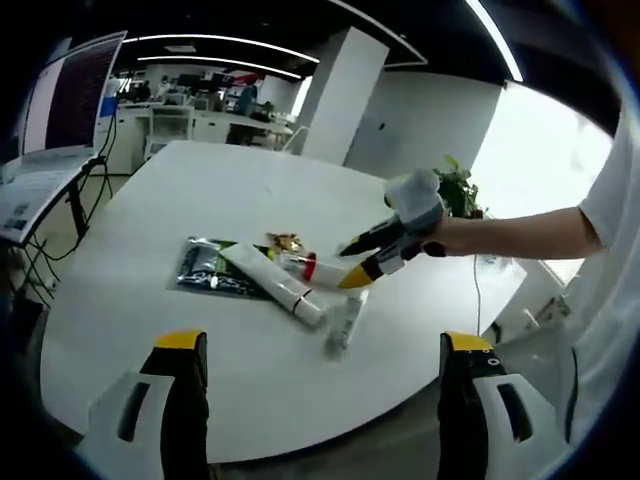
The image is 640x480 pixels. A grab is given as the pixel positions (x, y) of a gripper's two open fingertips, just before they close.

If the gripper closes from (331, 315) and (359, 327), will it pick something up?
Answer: Yes

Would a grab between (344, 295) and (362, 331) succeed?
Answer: No

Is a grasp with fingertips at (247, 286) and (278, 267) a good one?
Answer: Yes

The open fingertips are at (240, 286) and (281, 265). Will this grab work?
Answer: Yes

